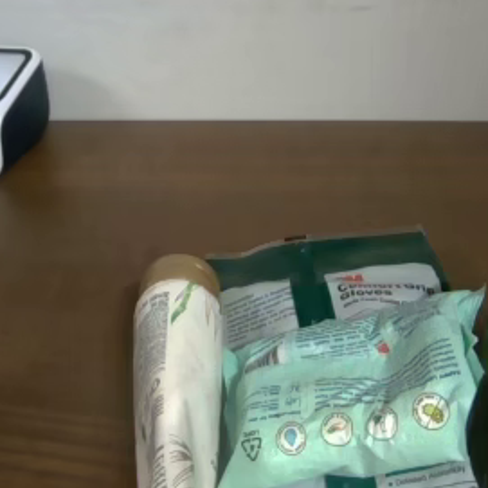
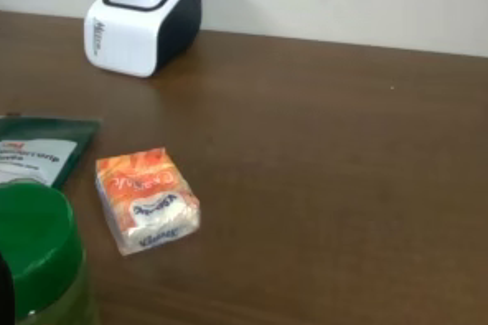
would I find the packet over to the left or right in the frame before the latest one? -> right
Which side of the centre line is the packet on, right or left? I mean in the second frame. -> left
